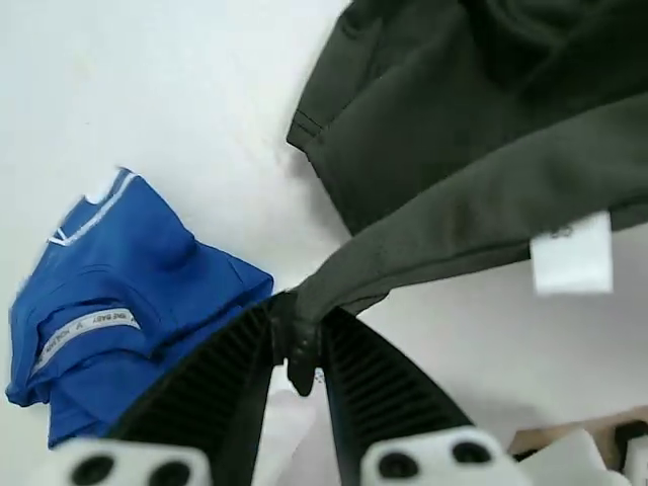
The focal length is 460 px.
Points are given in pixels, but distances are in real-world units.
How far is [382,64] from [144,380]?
0.813 ft

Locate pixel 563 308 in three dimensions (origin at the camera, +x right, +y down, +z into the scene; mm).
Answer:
(127, 34, 243)

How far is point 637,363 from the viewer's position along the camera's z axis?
23.1cm

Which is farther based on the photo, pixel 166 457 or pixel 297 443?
pixel 297 443

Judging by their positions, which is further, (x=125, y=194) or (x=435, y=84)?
(x=125, y=194)

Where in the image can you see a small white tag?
[573, 253]

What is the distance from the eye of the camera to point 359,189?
0.269 meters

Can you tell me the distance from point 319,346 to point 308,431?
196 millimetres

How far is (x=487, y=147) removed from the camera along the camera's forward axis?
254mm

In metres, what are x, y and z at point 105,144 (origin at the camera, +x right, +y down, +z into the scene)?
(-0.167, -0.076, 0.352)

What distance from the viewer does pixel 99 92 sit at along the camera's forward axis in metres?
0.354

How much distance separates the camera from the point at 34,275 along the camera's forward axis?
341 mm

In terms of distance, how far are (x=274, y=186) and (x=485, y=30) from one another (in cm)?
15.2

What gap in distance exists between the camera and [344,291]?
0.405 feet

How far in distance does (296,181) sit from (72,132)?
0.200 metres

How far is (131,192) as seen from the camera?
31.3 cm

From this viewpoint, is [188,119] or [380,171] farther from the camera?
[188,119]

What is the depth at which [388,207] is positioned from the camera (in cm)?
26.6
